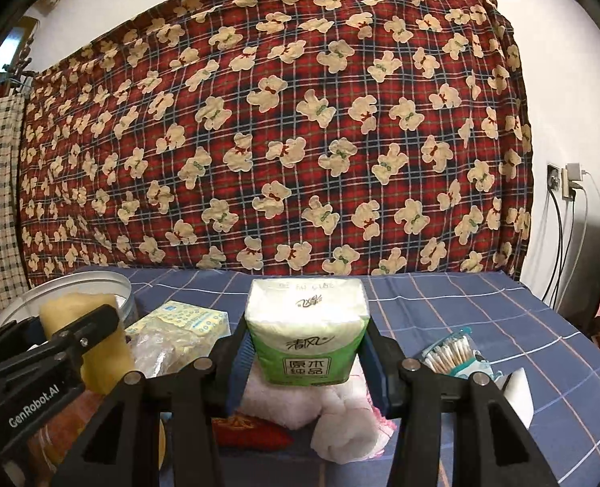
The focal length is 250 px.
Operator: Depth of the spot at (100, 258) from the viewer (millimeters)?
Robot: approximately 549 millimeters
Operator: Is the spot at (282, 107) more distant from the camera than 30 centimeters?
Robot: yes
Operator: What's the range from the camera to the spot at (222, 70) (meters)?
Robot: approximately 0.391 meters
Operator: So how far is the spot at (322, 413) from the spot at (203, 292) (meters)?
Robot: approximately 0.334 meters
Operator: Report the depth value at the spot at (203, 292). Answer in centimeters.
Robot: approximately 41.6 centimeters
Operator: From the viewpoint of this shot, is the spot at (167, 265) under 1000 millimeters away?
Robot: yes
